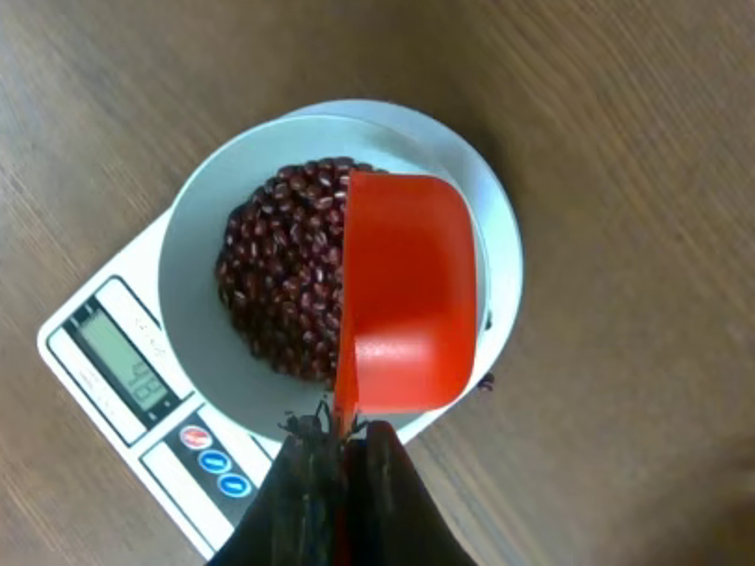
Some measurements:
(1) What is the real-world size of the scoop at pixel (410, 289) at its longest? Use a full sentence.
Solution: Lengthwise, the scoop at pixel (410, 289) comes in at around 4.9 cm.
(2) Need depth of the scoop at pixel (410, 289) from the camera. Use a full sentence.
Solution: Relative to the camera, the scoop at pixel (410, 289) sits at a depth of 11.9 cm.
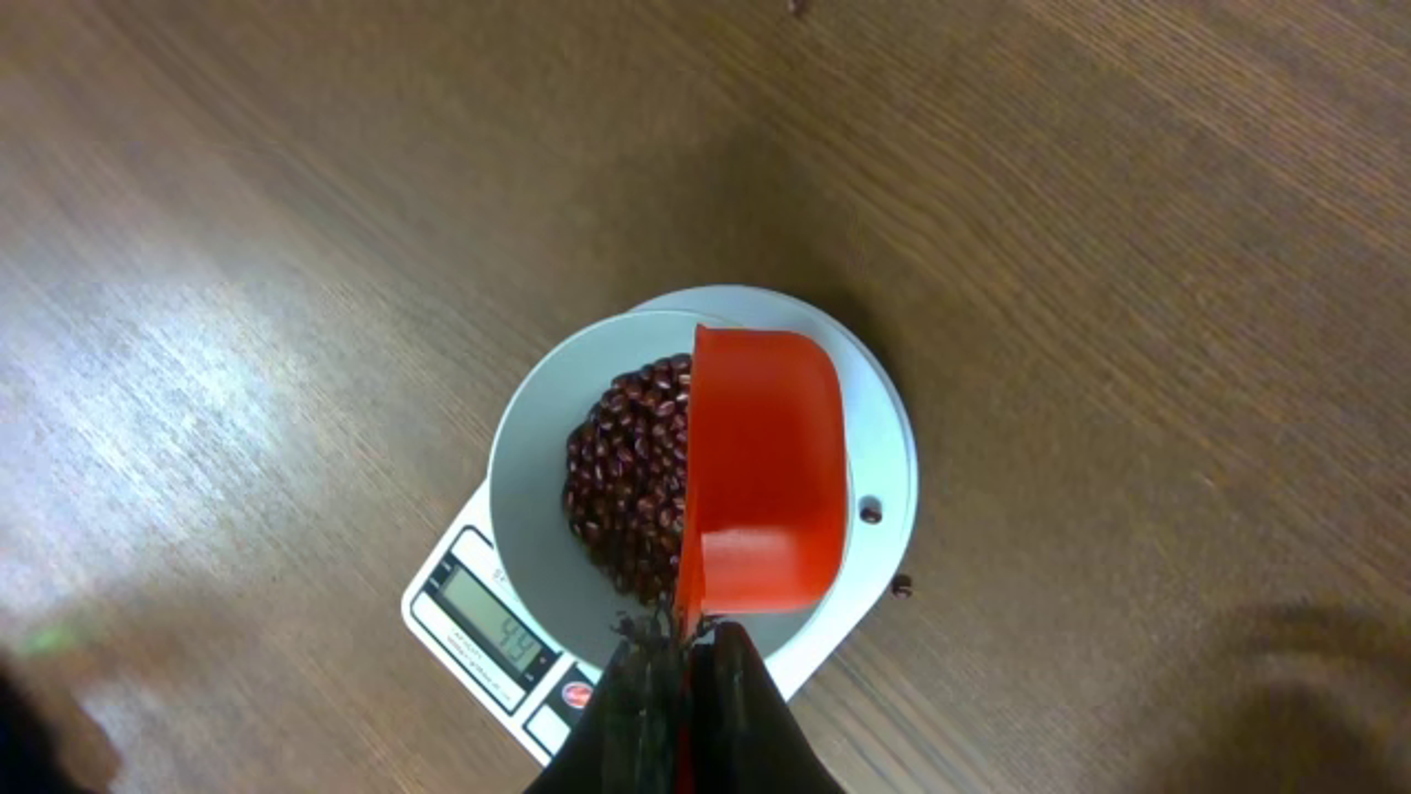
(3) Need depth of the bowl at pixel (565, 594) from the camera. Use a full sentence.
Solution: Relative to the camera, the bowl at pixel (565, 594) sits at a depth of 24.8 cm.
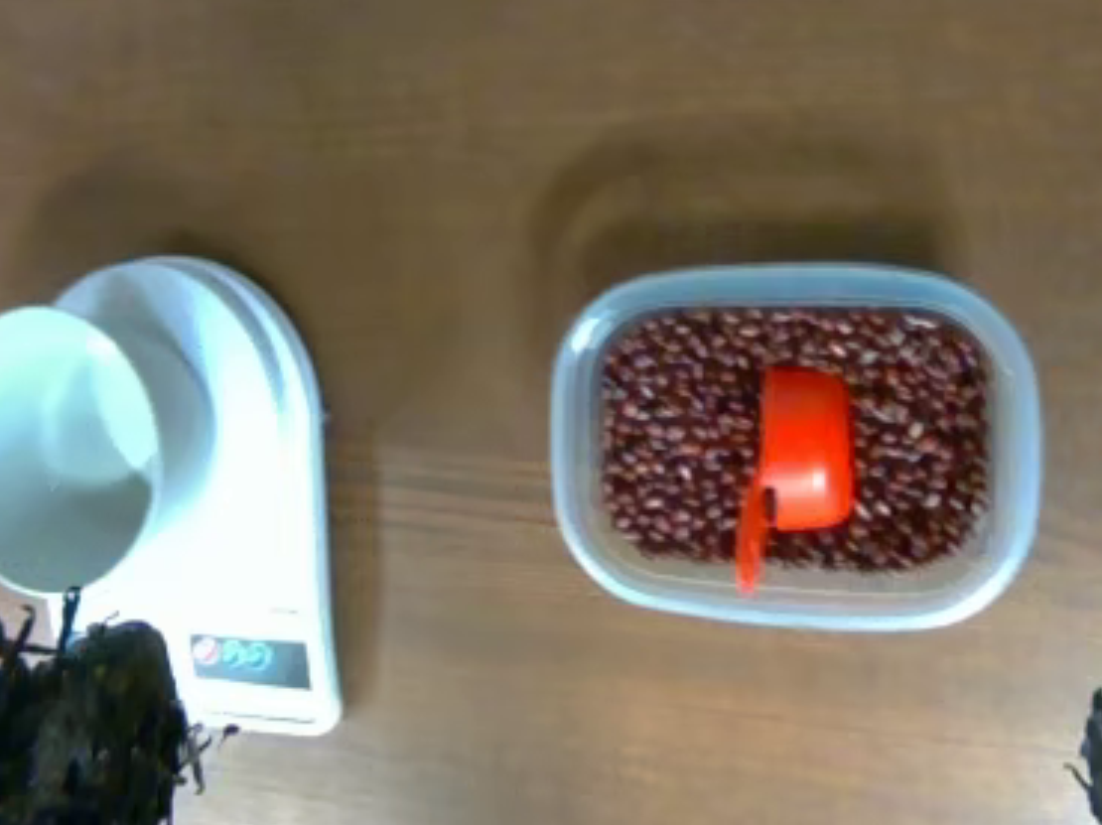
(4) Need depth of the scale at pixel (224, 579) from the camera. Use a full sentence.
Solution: Relative to the camera, the scale at pixel (224, 579) sits at a depth of 44.4 cm.
